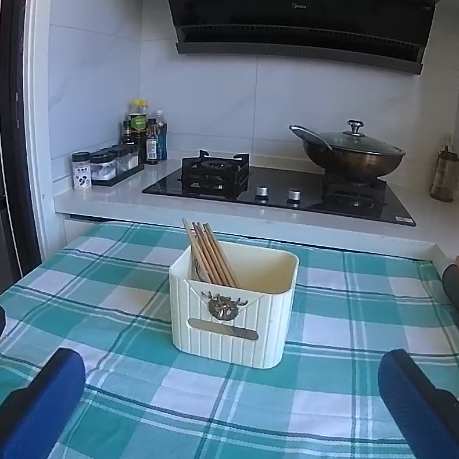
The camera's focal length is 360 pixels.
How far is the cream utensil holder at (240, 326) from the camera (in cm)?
46.1
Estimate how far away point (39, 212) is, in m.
0.892
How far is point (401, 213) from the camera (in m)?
0.903
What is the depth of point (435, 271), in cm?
71.5
